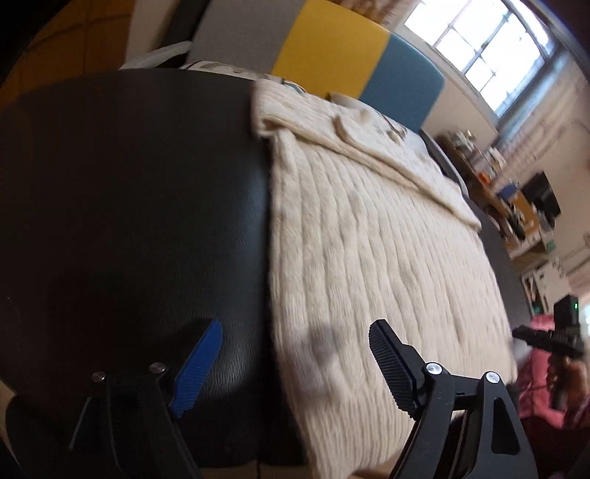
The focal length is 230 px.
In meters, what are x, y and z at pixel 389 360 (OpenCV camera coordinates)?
(0.044, 0.048, 0.091)

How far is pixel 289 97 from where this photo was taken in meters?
0.27

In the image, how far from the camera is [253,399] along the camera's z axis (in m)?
0.11

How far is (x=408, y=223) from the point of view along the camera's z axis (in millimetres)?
248

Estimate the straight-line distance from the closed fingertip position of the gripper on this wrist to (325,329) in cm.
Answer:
2.5

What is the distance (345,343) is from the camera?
139 millimetres

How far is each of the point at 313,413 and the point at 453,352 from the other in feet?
0.54

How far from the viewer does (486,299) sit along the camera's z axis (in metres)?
0.26

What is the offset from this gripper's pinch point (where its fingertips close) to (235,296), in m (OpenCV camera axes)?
(-0.038, -0.010, 0.010)

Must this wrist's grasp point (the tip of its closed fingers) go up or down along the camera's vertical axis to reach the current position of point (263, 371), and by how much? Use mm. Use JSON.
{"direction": "down", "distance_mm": 33}

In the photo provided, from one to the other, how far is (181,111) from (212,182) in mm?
165

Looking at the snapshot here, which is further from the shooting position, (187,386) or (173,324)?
(173,324)

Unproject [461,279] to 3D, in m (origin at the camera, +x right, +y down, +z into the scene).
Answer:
(0.230, 0.029, 0.249)

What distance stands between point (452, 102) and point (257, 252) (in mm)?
1610

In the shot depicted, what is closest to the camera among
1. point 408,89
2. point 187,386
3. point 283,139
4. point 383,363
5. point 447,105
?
point 187,386

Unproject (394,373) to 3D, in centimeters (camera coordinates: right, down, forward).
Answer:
(4.4, 5.1, 8.3)

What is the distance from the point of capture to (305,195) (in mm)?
195

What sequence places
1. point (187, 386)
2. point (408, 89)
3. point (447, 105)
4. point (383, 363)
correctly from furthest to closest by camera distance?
point (447, 105)
point (408, 89)
point (383, 363)
point (187, 386)

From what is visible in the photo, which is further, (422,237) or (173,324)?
(422,237)

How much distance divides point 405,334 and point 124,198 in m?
0.26

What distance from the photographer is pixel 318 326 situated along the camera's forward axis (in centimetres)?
14.0

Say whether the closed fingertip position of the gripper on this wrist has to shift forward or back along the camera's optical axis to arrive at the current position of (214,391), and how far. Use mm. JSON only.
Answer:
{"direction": "back", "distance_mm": 26}

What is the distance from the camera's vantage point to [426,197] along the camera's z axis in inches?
13.13

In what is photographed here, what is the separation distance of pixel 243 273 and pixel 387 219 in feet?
0.54

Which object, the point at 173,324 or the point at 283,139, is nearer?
the point at 173,324

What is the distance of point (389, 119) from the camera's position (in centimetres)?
75.6

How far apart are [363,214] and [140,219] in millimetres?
198
